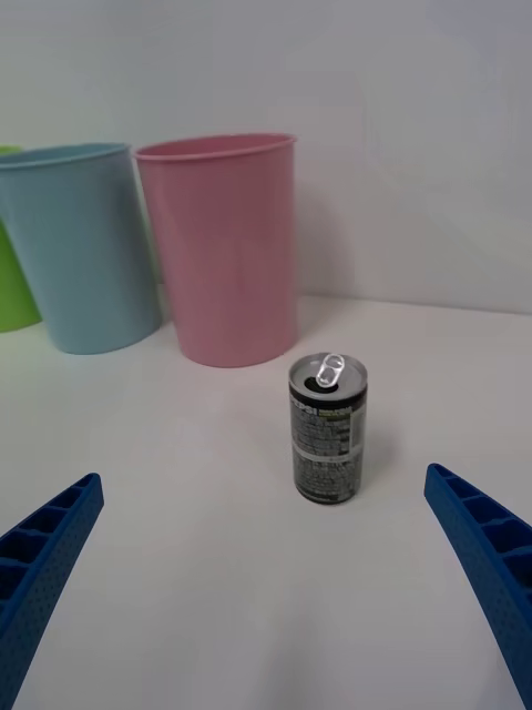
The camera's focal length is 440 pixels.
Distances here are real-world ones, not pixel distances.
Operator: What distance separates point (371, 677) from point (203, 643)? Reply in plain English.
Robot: Just about 9.3 cm.
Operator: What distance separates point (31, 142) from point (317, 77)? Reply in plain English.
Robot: Just about 44.1 cm.
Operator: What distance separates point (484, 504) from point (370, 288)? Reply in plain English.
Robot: Just about 49.3 cm.
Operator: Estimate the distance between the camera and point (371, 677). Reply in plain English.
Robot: Estimated at 22.5 cm.
